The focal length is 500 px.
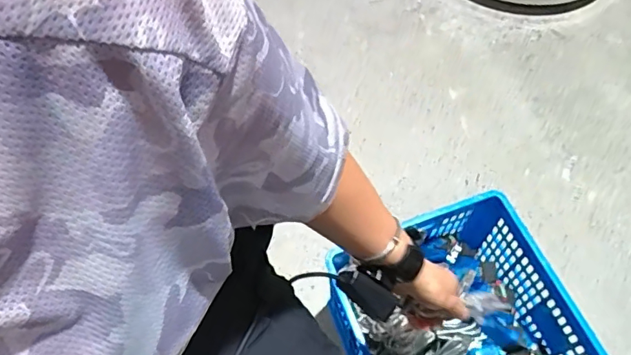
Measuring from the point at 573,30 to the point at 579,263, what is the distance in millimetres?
764

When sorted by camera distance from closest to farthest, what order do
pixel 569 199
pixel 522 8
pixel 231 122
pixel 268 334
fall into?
pixel 231 122 → pixel 268 334 → pixel 569 199 → pixel 522 8

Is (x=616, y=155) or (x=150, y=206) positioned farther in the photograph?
(x=616, y=155)

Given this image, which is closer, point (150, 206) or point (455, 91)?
point (150, 206)

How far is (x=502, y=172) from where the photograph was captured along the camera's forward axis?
121.5 cm

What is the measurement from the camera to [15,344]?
22.5 centimetres

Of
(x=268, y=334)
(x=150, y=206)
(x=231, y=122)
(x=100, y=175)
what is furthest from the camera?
(x=268, y=334)

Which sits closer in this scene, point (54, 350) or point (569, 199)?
point (54, 350)

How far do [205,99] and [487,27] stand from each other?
4.757ft

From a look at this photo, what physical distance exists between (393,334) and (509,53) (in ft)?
3.209

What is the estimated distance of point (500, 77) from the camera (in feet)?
4.594

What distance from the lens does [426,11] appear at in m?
1.594

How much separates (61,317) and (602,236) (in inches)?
46.77

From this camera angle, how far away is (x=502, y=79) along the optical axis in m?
1.406

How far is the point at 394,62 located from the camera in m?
1.431

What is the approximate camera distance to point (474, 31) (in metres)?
1.489

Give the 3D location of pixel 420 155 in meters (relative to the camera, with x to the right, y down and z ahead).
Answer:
(0.270, -0.056, 1.269)

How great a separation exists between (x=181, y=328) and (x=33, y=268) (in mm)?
96

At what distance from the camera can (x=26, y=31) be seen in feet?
0.537

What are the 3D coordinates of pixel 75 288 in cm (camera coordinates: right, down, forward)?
(-10.7, 5.0, 22.6)

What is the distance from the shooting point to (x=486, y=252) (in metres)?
0.982

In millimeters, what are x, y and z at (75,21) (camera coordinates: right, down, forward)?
(-82, -53, 170)

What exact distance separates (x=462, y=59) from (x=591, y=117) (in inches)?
15.41
